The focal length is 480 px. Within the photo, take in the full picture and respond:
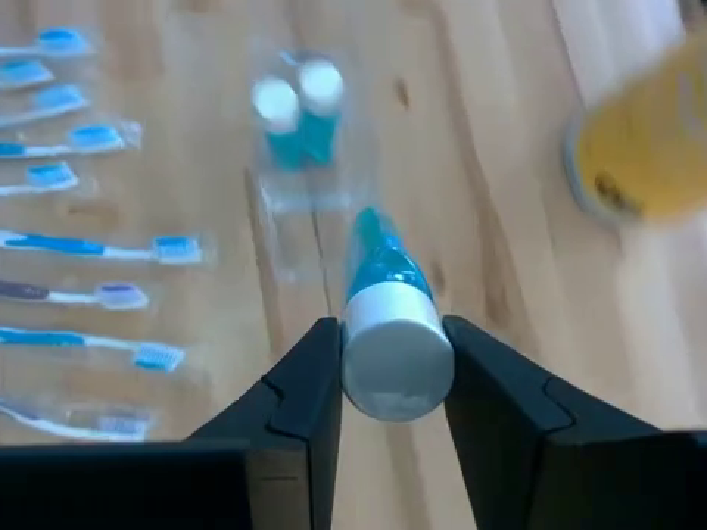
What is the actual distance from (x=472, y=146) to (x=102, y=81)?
27.4 cm

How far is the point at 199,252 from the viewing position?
1.108 ft

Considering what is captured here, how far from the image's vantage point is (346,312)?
106 mm

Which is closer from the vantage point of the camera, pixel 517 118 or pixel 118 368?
pixel 118 368

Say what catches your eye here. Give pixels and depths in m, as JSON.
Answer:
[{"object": "station", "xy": [296, 206], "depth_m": 0.349}, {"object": "blue bottle", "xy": [389, 318], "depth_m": 0.092}]

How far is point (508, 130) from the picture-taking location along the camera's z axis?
0.374m

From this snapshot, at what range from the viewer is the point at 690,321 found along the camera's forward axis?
0.382 meters

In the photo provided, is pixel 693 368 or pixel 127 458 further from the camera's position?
pixel 693 368

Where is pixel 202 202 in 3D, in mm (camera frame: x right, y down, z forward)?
(-107, -45, 341)

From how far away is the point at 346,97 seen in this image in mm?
360

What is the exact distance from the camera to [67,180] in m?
0.326

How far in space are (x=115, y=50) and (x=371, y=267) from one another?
32.4 centimetres

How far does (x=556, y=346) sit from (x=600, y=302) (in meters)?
0.051

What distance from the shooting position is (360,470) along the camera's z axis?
1.118ft

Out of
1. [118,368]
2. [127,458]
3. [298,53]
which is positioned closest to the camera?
[127,458]

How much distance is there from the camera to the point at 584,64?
15.21 inches

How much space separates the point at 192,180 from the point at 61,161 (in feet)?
0.287

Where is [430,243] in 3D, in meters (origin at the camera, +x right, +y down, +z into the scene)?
(0.058, -0.016, 0.361)
